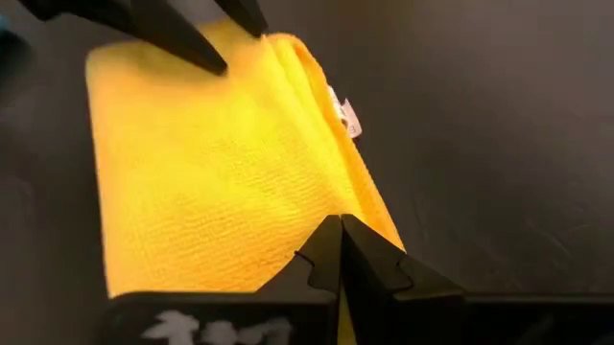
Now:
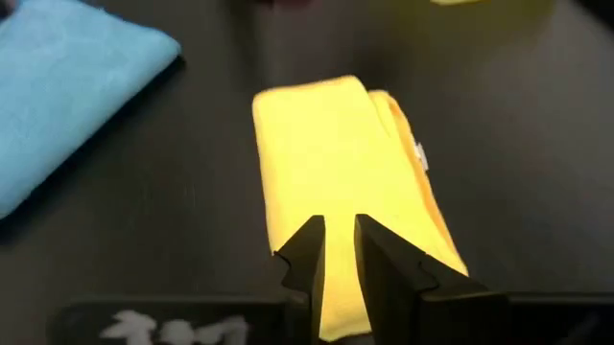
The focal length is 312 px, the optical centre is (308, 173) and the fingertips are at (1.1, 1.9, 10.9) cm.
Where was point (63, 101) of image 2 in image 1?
out of view
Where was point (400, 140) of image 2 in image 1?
[314, 98]
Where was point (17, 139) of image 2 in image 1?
out of view
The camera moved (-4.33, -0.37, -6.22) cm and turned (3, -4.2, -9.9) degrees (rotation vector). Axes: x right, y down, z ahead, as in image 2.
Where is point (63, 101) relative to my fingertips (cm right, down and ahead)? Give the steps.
Same point in image 1: out of view, so can't triangulate
Estimated depth ≈ 21.4 cm
Right of the camera ≈ -17.0 cm
Down from the camera ≈ -5.1 cm
Offset = (right, down, depth) - fingertips = (-17.0, -5.1, 21.4) - (1.1, 1.9, 10.9) = (-18.1, -7.0, 10.5) cm
Between the fingers? no
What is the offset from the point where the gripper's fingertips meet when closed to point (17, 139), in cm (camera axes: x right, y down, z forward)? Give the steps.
Same point in image 1: out of view, so can't triangulate
Estimated depth ≈ 19.6 cm
Right of the camera ≈ -18.5 cm
Down from the camera ≈ -2.2 cm
Offset = (right, down, depth) - fingertips = (-18.5, -2.2, 19.6) - (1.1, 1.9, 10.9) = (-19.6, -4.1, 8.7) cm
Between the fingers? no
